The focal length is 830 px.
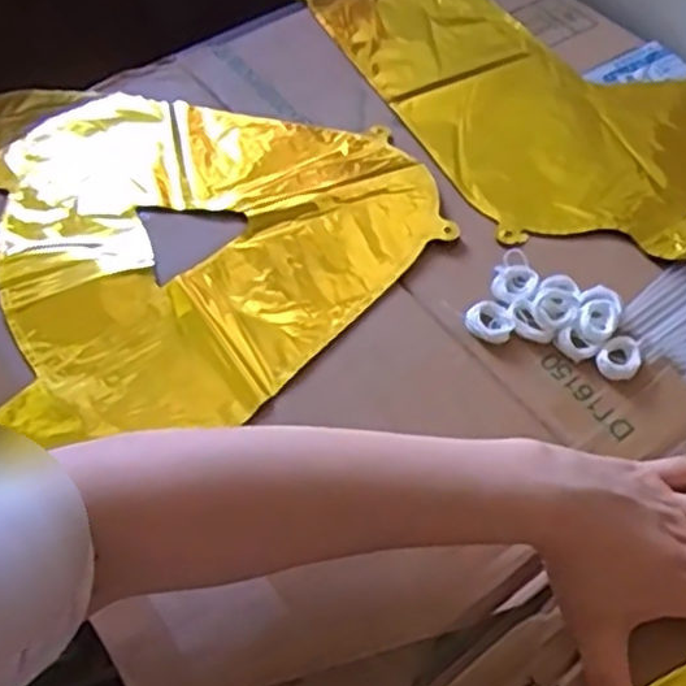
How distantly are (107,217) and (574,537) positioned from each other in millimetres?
365

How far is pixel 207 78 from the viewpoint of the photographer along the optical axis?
0.660m

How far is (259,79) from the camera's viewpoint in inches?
26.20

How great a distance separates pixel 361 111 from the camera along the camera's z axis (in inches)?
24.83

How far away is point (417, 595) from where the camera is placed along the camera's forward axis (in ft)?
1.355

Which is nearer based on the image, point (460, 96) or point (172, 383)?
point (172, 383)

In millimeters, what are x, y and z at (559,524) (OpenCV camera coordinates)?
(97, 81, 376)

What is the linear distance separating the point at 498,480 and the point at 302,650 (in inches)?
5.00

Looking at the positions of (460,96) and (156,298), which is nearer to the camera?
(156,298)

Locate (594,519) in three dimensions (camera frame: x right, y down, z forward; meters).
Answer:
(0.113, 0.079, 0.379)

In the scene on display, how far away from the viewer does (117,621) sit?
410 millimetres

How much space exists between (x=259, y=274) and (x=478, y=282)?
0.139 meters

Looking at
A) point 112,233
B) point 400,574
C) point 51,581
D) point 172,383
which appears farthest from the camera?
point 112,233

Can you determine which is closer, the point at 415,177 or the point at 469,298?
the point at 469,298

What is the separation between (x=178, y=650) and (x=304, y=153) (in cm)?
33.8

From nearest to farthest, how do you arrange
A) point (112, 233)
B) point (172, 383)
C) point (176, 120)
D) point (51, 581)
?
point (51, 581), point (172, 383), point (112, 233), point (176, 120)

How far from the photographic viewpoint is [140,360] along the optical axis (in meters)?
0.491

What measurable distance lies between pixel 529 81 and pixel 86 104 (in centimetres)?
34.6

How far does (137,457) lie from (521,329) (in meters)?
0.252

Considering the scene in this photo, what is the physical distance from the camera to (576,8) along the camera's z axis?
71.3cm

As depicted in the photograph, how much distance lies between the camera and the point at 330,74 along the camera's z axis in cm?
64.8

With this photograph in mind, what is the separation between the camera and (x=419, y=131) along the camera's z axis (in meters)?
0.607

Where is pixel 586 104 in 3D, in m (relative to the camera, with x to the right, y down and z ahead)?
(0.186, -0.183, 0.628)
